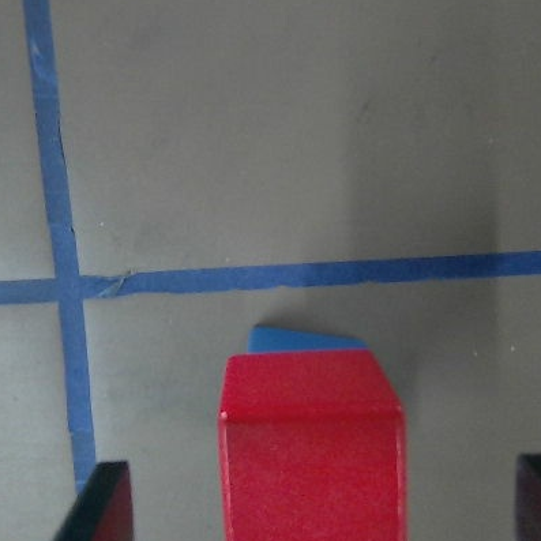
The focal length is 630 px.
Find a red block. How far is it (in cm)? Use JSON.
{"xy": [311, 421], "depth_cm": 16.8}
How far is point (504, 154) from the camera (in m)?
0.251
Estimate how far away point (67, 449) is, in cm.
26.9
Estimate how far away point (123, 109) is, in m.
0.247
